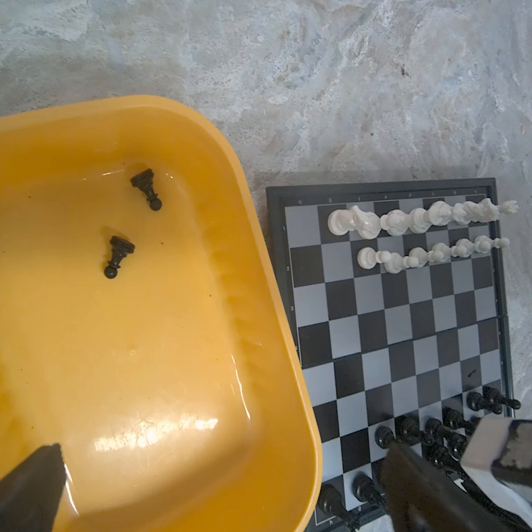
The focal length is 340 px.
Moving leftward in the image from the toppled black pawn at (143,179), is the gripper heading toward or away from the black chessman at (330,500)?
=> away from
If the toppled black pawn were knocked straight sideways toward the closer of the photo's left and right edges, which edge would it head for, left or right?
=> left
